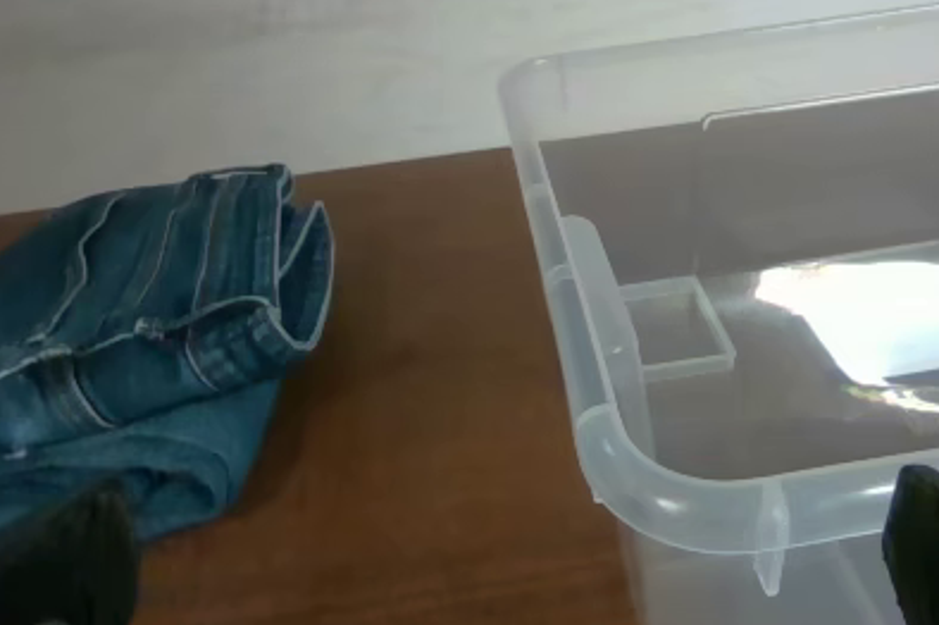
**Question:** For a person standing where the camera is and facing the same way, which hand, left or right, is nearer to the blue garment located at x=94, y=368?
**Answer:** left

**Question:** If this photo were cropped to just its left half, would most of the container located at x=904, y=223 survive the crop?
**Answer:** no

